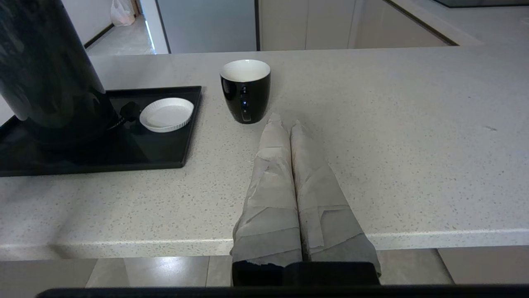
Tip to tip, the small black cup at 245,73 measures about 0.122 meters.
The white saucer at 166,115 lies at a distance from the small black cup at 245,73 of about 0.174 meters.
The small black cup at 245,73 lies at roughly 0.502 meters from the camera.
